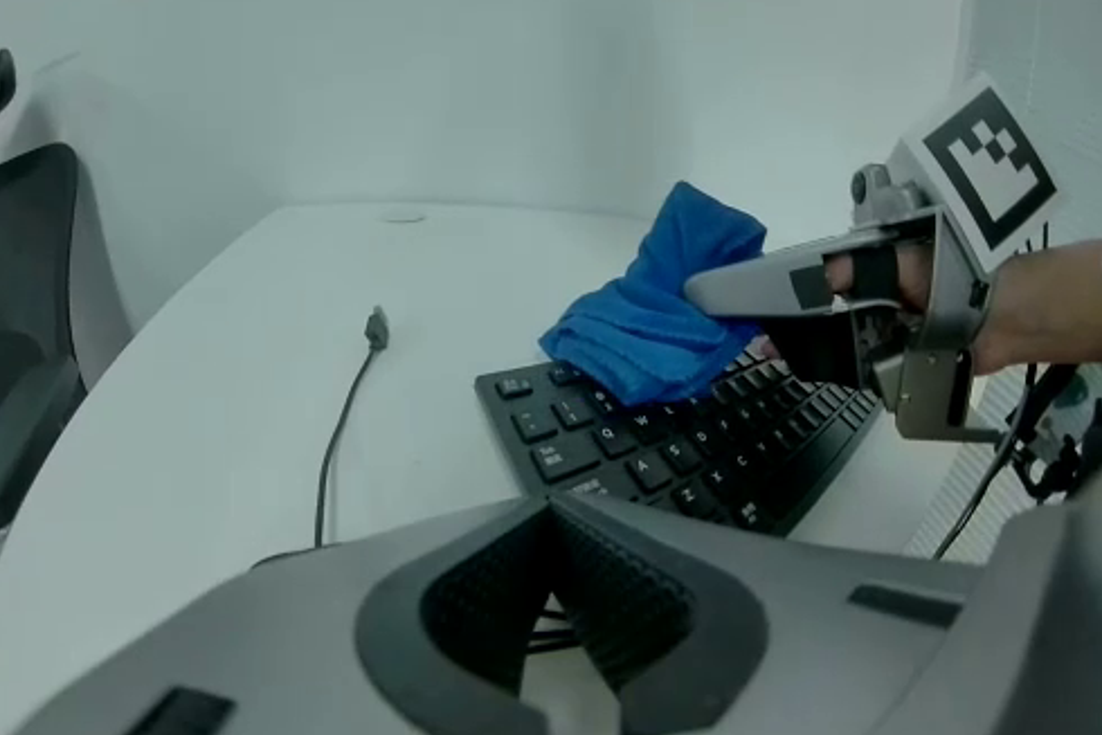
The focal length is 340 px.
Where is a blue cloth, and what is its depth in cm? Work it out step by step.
Pixel: (635, 336)
Edge pixels: (630, 268), (731, 357)
Apparent size = sqrt((731 - 630)^2 + (357 - 268)^2) = 135 px
Real size ≈ 7.5 cm
Distance from the camera = focal length * real size / apparent size = 340 * 7.5 / 135 = 18.9 cm
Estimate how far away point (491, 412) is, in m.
0.147
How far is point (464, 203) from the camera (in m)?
0.517
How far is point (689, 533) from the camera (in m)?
0.072
